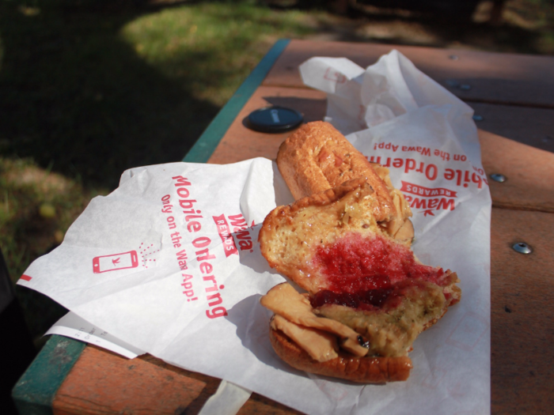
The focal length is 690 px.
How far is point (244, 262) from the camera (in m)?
0.553
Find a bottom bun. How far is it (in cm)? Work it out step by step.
Position in the image: (342, 364)
Edge pixels: (274, 348), (408, 375)
Apparent size = √((408 - 274)² + (375 - 348)²) = 137 px
Real size ≈ 9.0 cm
Depth = focal length · real size / apparent size = 690 · 9.0 / 137 = 45.3 cm
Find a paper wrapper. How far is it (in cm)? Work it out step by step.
Position in the image: (221, 276)
Edge pixels: (19, 282), (487, 216)
Apparent size = √((487 - 19)² + (282 - 216)²) = 473 px
Real size ≈ 37.6 cm
Depth = focal length · real size / apparent size = 690 · 37.6 / 473 = 54.8 cm
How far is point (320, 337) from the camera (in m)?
0.465
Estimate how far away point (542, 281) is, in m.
0.546
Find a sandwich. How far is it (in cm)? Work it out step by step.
Position in the image: (347, 270)
Edge pixels: (309, 126), (377, 382)
Apparent size = √((377 - 309)² + (382 - 126)²) = 265 px
Real size ≈ 20.1 cm
Depth = focal length · real size / apparent size = 690 · 20.1 / 265 = 52.3 cm
